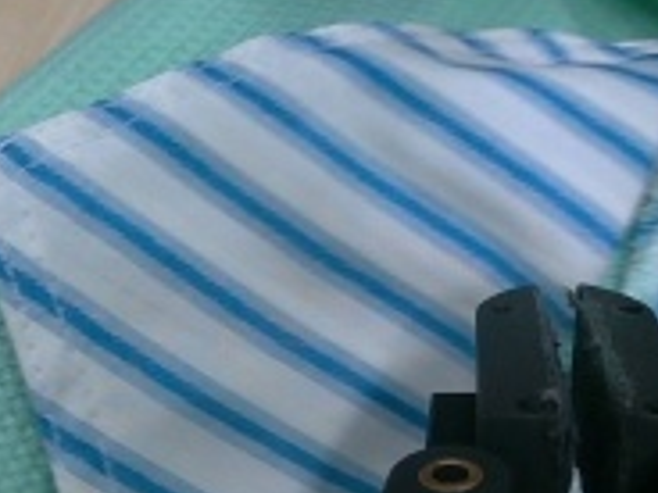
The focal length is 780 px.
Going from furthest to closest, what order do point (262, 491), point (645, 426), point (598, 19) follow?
point (598, 19) → point (262, 491) → point (645, 426)

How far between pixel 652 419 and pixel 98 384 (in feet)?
0.215

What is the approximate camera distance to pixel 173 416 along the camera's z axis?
10.0 cm

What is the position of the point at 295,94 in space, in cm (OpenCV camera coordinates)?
(-0.4, -2.0, 10.6)

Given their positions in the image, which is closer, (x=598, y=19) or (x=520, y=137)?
(x=520, y=137)

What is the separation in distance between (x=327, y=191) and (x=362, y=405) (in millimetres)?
29

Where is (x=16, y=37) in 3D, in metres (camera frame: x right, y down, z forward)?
(-0.063, -0.043, 0.181)

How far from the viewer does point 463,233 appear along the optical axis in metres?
0.104

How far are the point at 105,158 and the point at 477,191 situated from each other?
4.6cm

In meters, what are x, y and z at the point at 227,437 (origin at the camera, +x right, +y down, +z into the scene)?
(-0.012, 0.024, 0.100)

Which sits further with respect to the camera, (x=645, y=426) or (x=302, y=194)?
(x=302, y=194)

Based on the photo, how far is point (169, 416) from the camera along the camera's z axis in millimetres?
100

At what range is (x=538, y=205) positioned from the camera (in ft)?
0.335

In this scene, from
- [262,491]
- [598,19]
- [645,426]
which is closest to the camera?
[645,426]

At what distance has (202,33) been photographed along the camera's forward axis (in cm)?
15.3

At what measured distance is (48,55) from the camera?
0.584 ft

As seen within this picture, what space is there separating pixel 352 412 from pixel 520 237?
0.032 meters

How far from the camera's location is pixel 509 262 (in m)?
0.104

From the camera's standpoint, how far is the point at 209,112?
105mm

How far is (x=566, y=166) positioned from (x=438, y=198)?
0.72 inches

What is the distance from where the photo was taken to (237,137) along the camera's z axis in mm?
105

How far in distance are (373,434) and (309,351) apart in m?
0.014
